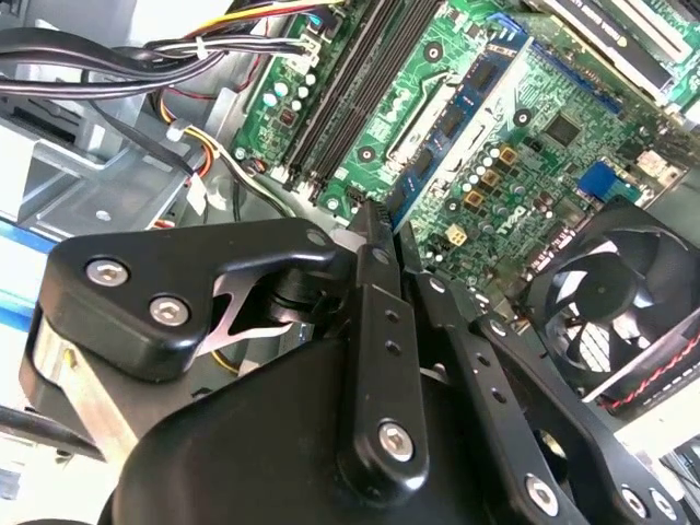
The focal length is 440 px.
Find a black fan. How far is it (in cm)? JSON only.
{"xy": [618, 289], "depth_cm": 23.4}
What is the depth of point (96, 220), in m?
0.174
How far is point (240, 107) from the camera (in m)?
0.283
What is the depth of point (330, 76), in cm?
26.2
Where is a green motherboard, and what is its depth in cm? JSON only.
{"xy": [341, 123], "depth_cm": 27.8}
